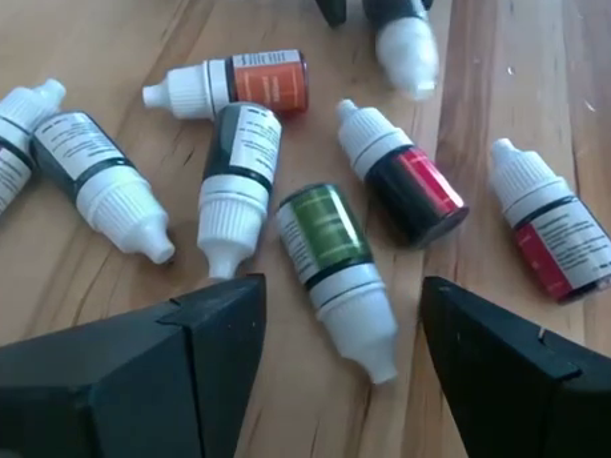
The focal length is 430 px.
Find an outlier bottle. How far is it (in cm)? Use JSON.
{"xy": [571, 253], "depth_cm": 10.5}
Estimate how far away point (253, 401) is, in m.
0.101
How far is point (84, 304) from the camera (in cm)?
10.8
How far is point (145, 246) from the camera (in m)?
0.104
